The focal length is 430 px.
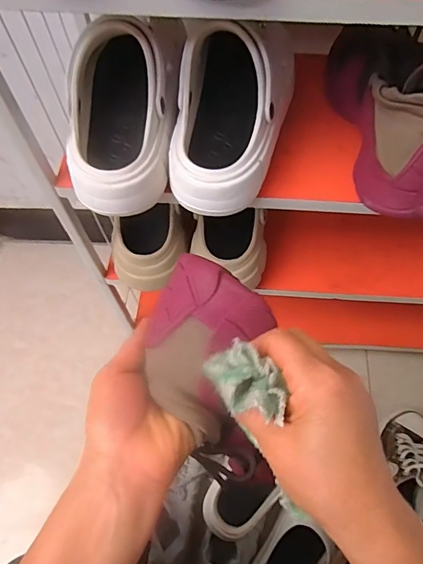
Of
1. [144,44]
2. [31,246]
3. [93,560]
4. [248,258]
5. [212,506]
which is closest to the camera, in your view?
[93,560]

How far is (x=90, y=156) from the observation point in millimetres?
428

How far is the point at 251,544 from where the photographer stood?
2.076ft

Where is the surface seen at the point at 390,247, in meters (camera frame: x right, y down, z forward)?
(0.264, -0.051, 0.629)

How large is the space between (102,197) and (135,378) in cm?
19.2

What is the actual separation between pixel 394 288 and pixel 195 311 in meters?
0.44

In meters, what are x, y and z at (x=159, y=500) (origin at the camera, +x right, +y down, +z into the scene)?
(-0.031, 0.131, 0.251)

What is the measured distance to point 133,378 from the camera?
28.1cm

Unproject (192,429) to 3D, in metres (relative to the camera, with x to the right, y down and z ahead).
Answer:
(-0.012, 0.095, 0.271)

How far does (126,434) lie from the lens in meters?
0.26

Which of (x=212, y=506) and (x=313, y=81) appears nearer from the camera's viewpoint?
(x=313, y=81)

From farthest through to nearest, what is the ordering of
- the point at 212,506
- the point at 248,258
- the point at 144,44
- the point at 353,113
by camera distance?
the point at 212,506, the point at 248,258, the point at 353,113, the point at 144,44

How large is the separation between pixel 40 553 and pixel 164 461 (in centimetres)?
8.7

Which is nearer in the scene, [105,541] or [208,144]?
[105,541]

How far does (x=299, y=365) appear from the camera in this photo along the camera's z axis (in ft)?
0.77

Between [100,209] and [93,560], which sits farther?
[100,209]

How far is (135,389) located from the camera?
27.6cm

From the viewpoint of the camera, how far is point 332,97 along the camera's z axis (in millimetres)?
479

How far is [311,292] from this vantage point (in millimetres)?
611

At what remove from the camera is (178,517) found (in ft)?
2.09

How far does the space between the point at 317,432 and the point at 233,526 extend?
47.8 centimetres

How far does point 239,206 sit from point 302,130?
0.440 feet

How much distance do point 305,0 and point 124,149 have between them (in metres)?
0.22
